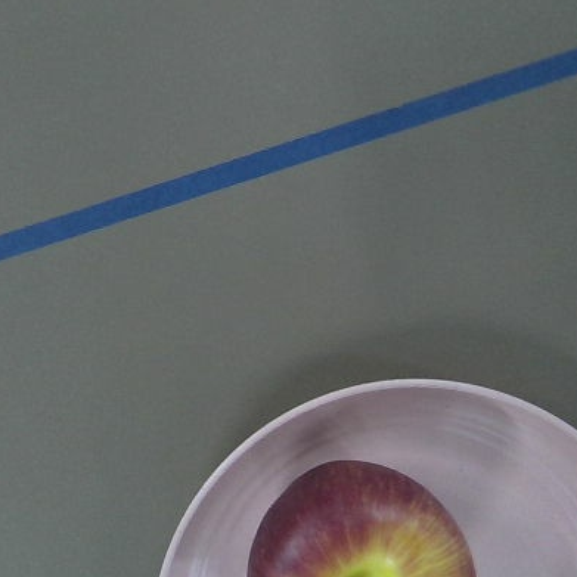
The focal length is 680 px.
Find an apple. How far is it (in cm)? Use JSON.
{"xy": [360, 568], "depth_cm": 21.2}
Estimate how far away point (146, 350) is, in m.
0.28
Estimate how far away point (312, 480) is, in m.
0.23
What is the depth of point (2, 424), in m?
0.29
